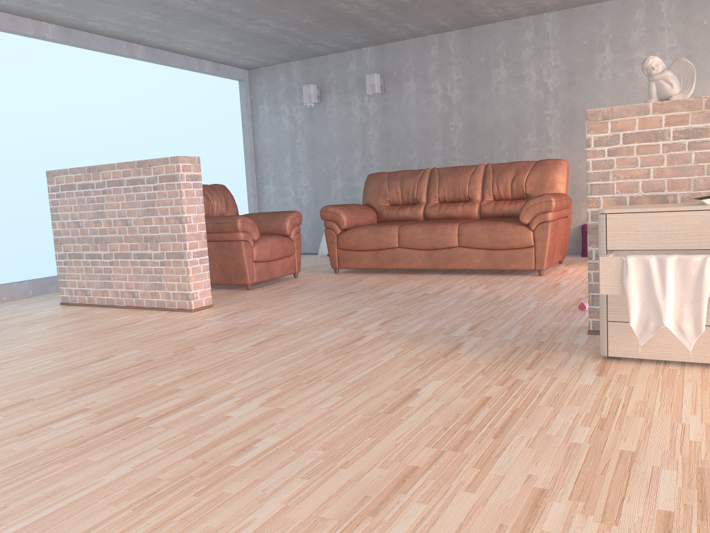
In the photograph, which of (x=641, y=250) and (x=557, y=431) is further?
(x=641, y=250)

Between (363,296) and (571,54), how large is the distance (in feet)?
12.0

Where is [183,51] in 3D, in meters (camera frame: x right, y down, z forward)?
(-1.95, -2.44, 7.00)

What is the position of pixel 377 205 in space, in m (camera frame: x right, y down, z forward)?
(0.23, -0.63, 6.31)

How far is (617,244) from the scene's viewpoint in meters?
2.42

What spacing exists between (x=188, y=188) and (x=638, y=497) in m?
3.45

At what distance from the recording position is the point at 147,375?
2687mm

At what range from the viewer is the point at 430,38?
6.91 m

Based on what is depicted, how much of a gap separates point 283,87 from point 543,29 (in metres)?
3.29

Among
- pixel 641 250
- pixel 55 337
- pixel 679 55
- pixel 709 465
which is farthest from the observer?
pixel 679 55

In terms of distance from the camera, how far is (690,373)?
2.28 meters

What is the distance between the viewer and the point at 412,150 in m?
7.19

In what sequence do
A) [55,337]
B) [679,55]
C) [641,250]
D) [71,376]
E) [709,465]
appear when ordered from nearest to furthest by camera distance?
[709,465] < [641,250] < [71,376] < [55,337] < [679,55]

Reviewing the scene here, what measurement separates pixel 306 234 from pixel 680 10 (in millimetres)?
4765

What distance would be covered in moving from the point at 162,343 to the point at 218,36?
13.9ft

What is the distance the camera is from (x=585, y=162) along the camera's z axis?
6.29m

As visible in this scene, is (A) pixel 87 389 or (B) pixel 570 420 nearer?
(B) pixel 570 420

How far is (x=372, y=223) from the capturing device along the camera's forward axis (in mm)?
6197

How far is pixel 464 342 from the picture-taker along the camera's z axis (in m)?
2.94

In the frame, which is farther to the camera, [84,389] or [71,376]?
[71,376]

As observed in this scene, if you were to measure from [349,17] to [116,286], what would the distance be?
3.46 m

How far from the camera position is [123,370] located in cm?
278

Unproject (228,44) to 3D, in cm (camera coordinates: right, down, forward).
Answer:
(-140, -246, 682)
